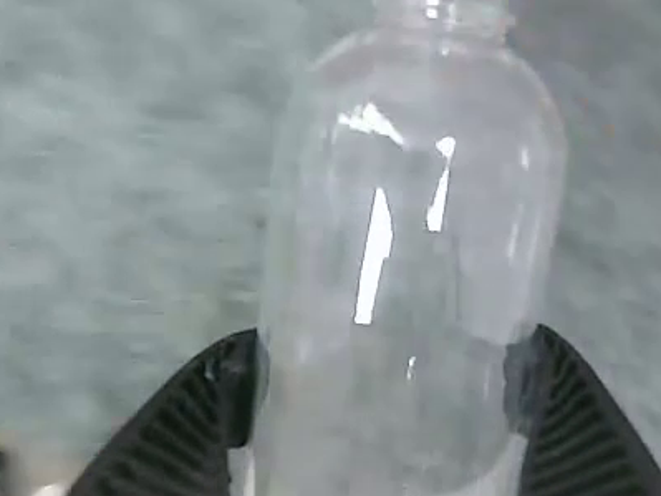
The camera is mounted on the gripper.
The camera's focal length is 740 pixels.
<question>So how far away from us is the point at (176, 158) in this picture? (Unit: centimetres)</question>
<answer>21.8 centimetres from the camera.</answer>
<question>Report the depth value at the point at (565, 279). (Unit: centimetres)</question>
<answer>Close to 22.9 centimetres.</answer>
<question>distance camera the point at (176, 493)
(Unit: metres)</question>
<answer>Approximately 0.095 metres.</answer>
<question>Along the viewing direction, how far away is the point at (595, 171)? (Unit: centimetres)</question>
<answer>The camera is 22.0 centimetres from the point at (595, 171).</answer>
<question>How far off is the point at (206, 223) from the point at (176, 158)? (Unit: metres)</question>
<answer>Looks like 0.020 metres.</answer>
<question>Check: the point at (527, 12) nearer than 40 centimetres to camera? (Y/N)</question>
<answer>Y</answer>
